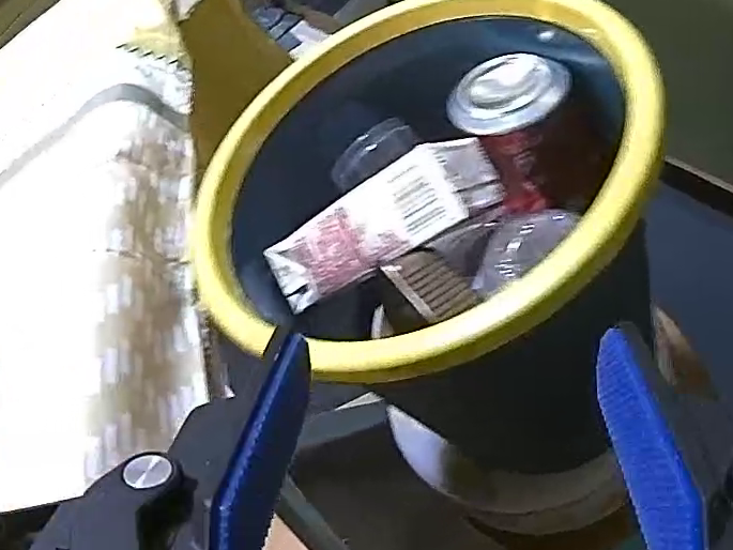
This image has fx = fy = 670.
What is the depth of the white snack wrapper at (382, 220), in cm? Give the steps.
Actual size ≈ 3.7 cm
Endpoints: (362, 183), (401, 254)
Size in pixels = sqrt((401 - 362)^2 + (254 - 183)^2) = 81 px
Distance = focal length * actual size / size in pixels = 670 * 3.7 / 81 = 30.6 cm
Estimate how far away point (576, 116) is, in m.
0.345
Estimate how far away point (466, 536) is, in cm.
82.2
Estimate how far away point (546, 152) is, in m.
0.347
